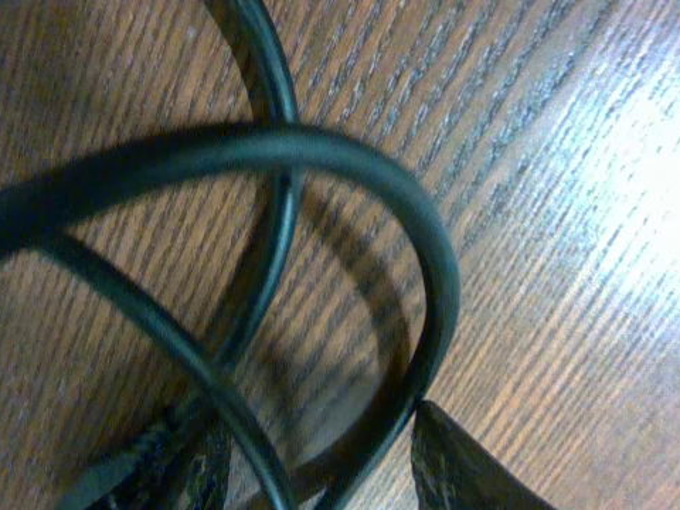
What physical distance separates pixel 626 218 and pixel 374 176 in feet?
0.169

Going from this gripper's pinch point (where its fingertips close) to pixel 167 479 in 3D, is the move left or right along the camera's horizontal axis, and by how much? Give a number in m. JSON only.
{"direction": "left", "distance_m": 0.019}

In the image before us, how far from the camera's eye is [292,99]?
0.086 metres

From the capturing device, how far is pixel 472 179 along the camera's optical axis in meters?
0.091

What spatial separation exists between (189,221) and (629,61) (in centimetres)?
8.9

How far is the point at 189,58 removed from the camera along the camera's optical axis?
0.085m

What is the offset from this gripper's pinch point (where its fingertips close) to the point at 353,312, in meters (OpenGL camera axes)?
(0.007, 0.022, -0.003)

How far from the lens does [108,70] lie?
0.085 metres

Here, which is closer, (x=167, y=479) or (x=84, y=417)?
(x=167, y=479)

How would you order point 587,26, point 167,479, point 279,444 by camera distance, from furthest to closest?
point 279,444 > point 587,26 > point 167,479

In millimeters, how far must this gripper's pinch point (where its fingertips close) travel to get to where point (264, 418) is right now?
16

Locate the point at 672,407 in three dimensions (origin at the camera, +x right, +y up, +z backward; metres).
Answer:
(0.074, -0.034, -0.104)

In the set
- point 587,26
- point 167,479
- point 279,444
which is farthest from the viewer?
point 279,444

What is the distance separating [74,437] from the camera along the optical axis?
105 millimetres

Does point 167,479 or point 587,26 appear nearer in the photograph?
point 167,479

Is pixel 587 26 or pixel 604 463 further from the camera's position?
pixel 604 463

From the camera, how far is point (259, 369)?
0.101 meters

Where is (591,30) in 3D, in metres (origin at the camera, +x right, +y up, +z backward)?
(0.046, 0.041, -0.085)

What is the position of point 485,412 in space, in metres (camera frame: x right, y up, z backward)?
(0.032, -0.035, -0.104)

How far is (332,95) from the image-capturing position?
87 mm

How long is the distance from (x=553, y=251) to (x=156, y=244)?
0.081 m

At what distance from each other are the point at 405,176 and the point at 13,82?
0.256 ft

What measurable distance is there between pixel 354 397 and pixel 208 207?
0.052m

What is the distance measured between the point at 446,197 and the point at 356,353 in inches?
1.50

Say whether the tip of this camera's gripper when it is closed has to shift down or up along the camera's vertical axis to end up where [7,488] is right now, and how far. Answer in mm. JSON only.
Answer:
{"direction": "down", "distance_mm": 22}

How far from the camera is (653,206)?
0.093m

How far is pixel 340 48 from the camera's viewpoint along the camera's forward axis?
0.085m
